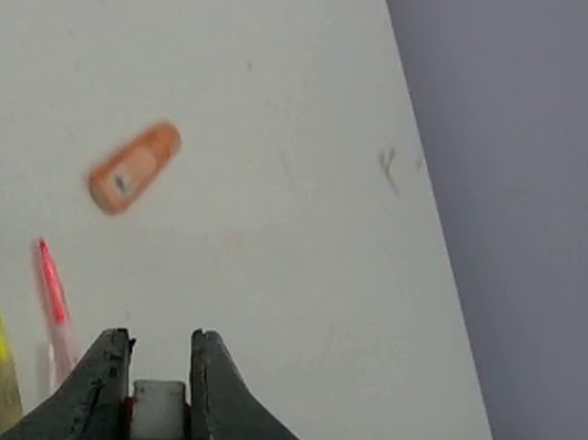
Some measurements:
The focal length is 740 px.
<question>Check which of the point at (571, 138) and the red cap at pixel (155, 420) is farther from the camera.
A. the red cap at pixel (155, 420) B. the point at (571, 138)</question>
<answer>B</answer>
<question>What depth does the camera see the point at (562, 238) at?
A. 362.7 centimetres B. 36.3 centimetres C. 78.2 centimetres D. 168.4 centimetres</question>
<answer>C</answer>
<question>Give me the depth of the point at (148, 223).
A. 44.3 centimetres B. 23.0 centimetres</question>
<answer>A</answer>
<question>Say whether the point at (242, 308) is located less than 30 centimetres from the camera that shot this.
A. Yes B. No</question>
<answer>B</answer>
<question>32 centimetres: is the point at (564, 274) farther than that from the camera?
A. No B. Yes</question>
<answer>B</answer>
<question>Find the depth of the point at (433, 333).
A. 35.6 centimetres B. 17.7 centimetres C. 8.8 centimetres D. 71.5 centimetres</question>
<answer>D</answer>
